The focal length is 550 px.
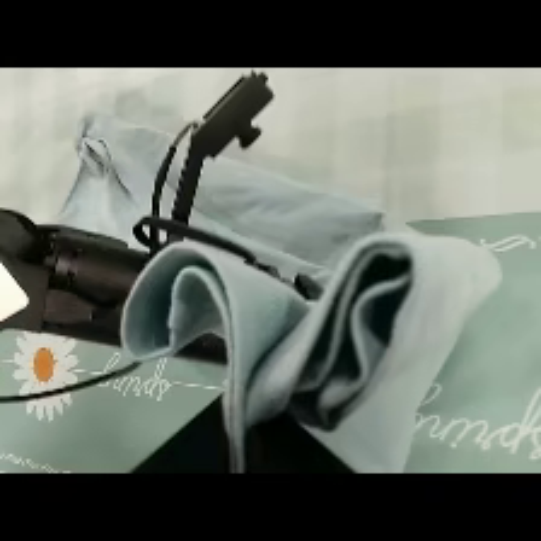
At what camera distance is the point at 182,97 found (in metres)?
0.519

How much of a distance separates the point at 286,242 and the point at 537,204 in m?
0.177

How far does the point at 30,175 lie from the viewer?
0.644 m

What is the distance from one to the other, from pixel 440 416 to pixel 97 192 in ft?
1.279

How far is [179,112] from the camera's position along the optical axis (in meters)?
0.520

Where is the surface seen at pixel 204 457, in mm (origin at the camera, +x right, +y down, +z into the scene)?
(-8, 39, 136)

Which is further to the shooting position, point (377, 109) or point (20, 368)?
point (20, 368)

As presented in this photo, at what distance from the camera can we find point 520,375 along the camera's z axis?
0.345 metres

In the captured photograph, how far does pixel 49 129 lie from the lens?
24.67 inches

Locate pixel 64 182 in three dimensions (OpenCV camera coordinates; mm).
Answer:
(-188, -131, 611)

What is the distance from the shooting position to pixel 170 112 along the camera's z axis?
52.7 centimetres

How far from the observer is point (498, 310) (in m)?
0.355

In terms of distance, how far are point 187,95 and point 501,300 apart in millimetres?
329

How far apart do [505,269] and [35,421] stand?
51.4 cm

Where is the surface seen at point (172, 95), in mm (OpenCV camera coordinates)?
(-59, -195, 526)

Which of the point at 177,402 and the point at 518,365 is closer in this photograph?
the point at 518,365

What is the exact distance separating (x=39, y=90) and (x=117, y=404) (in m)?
0.374

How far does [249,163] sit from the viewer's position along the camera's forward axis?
472 millimetres

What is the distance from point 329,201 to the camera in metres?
0.424

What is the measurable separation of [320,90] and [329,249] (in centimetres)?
12.7
